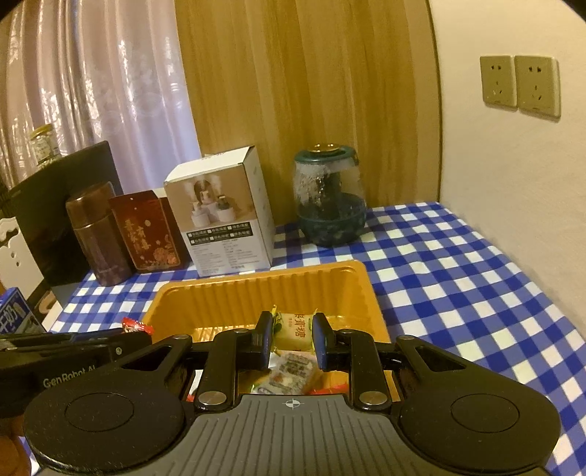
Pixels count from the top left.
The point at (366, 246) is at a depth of 0.468 m.
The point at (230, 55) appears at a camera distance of 0.394 m.
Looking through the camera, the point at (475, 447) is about 0.034 m away.
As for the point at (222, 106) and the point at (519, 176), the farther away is the point at (222, 106).
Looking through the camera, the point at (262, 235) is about 0.431 m away.
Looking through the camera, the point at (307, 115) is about 0.471 m away.
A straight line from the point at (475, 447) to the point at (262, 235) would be 0.411 m long.
